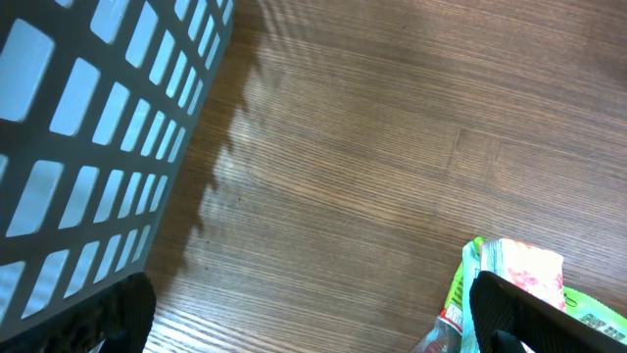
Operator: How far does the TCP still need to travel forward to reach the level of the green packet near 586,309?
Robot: 10.9 centimeters.
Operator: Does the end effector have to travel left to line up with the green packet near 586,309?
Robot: No.
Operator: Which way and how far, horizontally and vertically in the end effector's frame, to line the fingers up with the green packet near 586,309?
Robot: 21.7 centimeters right, then 13.3 centimeters down.
